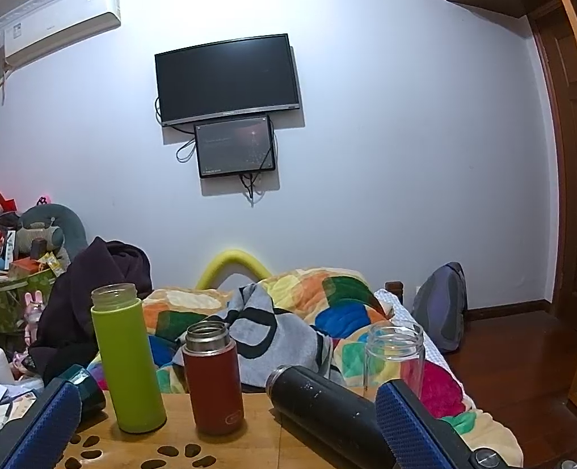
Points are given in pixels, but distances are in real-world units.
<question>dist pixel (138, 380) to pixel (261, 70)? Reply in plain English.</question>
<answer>Pixel (138, 380) and pixel (261, 70) are 5.6 feet apart.</answer>
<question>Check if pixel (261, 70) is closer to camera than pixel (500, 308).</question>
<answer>Yep.</answer>
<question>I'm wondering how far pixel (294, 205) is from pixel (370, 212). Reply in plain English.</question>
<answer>The segment joining pixel (370, 212) and pixel (294, 205) has a length of 1.4 feet.</answer>
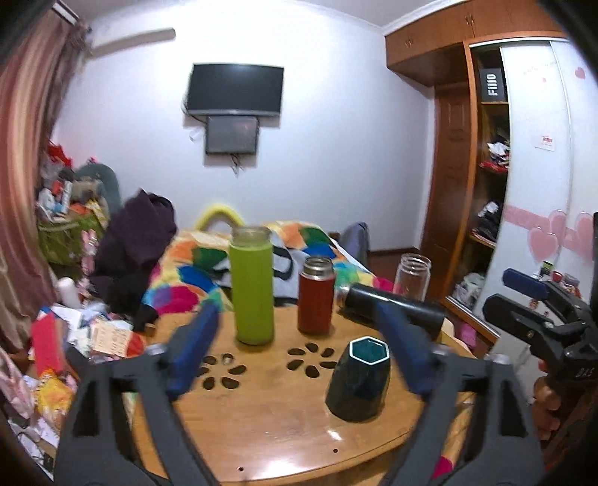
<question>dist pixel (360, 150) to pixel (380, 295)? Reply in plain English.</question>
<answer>Pixel (360, 150) and pixel (380, 295) are 6.1 feet apart.</answer>
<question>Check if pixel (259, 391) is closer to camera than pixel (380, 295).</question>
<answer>Yep.</answer>
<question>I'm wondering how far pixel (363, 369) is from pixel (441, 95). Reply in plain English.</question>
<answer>The segment joining pixel (441, 95) and pixel (363, 369) has a length of 9.4 feet.</answer>
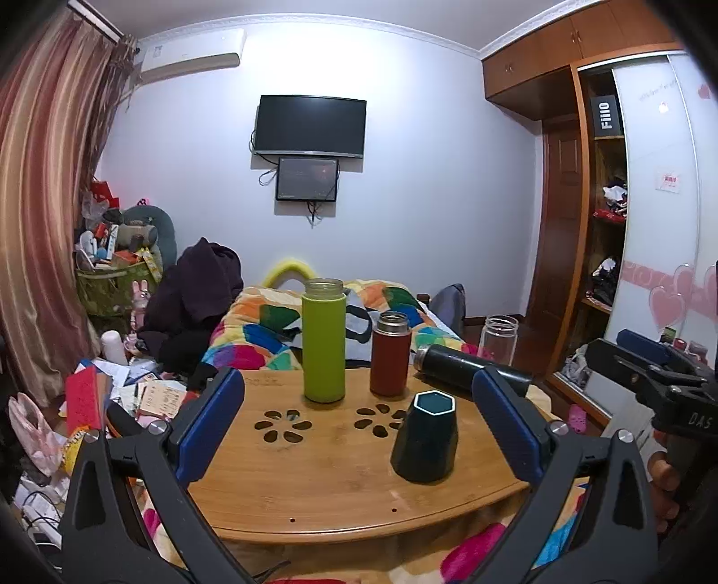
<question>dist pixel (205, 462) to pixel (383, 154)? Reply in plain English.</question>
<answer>Pixel (205, 462) and pixel (383, 154) are 6.6 feet apart.</answer>
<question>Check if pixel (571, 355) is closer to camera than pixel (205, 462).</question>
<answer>Nope.</answer>
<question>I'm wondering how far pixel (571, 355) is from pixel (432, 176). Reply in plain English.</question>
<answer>The segment joining pixel (432, 176) and pixel (571, 355) has a length of 5.2 feet.</answer>
